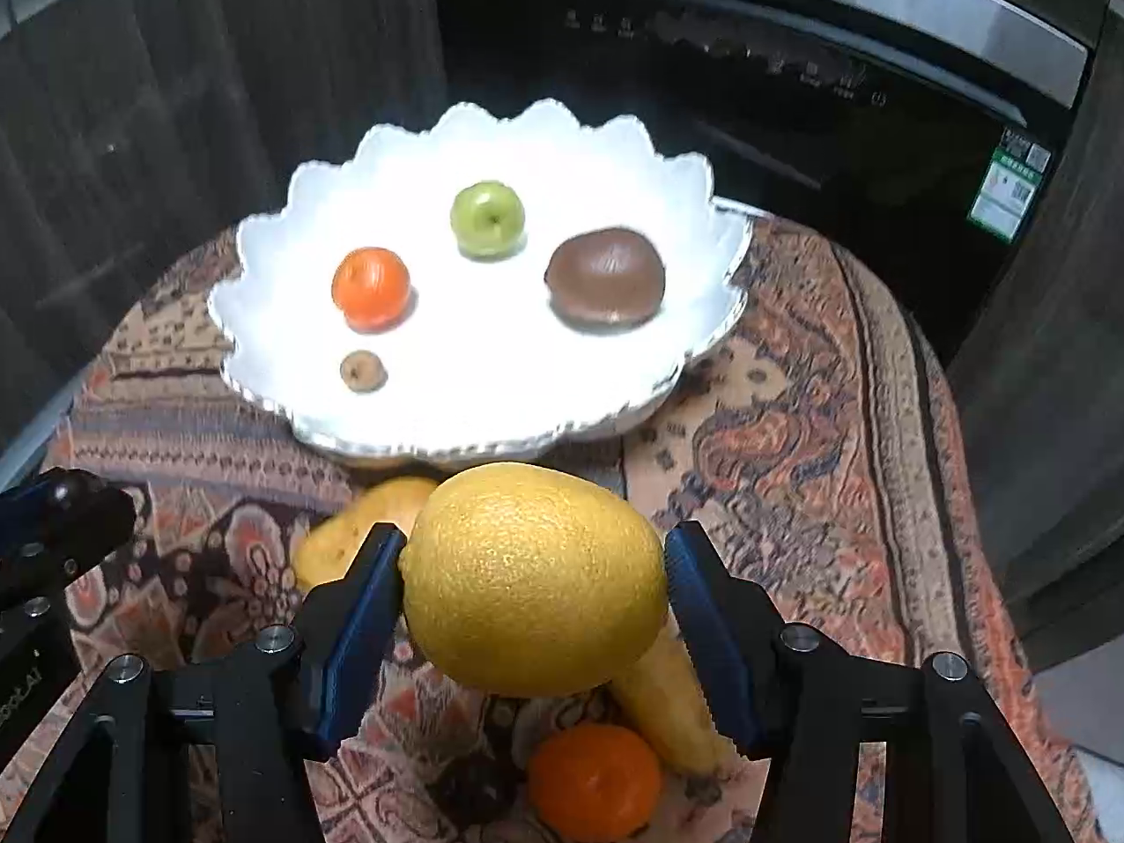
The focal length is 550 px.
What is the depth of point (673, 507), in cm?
23.8
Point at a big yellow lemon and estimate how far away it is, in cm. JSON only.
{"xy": [532, 579], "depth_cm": 9.5}
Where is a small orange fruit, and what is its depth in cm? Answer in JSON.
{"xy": [370, 288], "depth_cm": 28.7}
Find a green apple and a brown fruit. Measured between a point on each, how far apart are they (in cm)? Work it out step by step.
Green apple: pixel (486, 218), depth ≈ 31.6 cm
Brown fruit: pixel (603, 274), depth ≈ 26.8 cm
Difference across the image ≈ 7.8 cm
Depth difference = 31.6 - 26.8 = 4.8 cm
Straight-line distance = sqrt(difference across the image^2 + depth difference^2) = sqrt(7.8^2 + 4.8^2) = 9.2 cm
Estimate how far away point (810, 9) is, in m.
0.286
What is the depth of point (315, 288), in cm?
30.8
